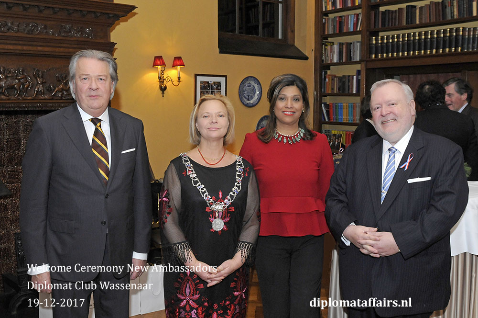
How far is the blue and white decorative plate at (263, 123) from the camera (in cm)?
666.4
